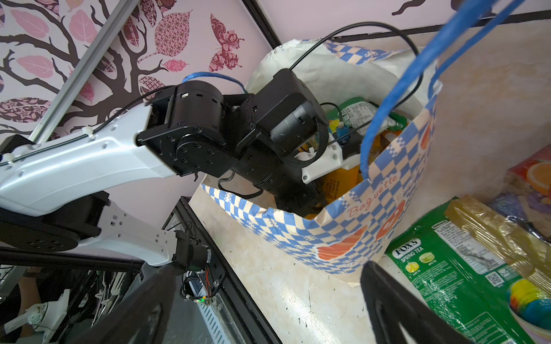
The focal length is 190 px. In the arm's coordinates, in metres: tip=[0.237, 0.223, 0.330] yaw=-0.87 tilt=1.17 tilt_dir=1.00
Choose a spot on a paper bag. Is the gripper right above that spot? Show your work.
Paper bag: at (342, 238)
Going straight down, the gripper lands at: (381, 300)
Error right in the picture ≈ 0.013 m (measured parallel to the ground, though from here the point appears left of the landing spot)
Error up in the picture ≈ 0.039 m
Picture right, in the arm's axes = (cos(yaw), sin(yaw)) = (cos(-0.87), sin(-0.87)) = (0.645, -0.764)
Picture up, in the arm's axes = (-sin(yaw), cos(yaw)) = (0.764, 0.645)
Move = error right × picture right + error up × picture up = 0.013 × (0.645, -0.764) + 0.039 × (0.764, 0.645) = (0.038, 0.015) m
Target = tip + move = (0.237, 0.223) + (0.038, 0.015) = (0.275, 0.238) m
Distance to move = √(0.038² + 0.015²) = 0.041 m
Lined up (within 0.02 m)? 0.041 ≥ 0.02, so no
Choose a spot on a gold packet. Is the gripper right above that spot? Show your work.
Gold packet: at (491, 226)
Going straight down, the gripper lands at: (381, 300)
Error right in the picture ≈ 0.155 m
Error up in the picture ≈ 0.069 m
Picture right, in the arm's axes = (cos(yaw), sin(yaw)) = (cos(-0.87), sin(-0.87)) = (0.645, -0.764)
Picture up, in the arm's axes = (-sin(yaw), cos(yaw)) = (0.764, 0.645)
Move = error right × picture right + error up × picture up = 0.155 × (0.645, -0.764) + 0.069 × (0.764, 0.645) = (0.153, -0.074) m
Target = tip + move = (0.237, 0.223) + (0.153, -0.074) = (0.390, 0.149) m
Distance to move = √(0.153² + (-0.074)²) = 0.170 m
Lined up (within 0.02 m)? 0.170 ≥ 0.02, so no
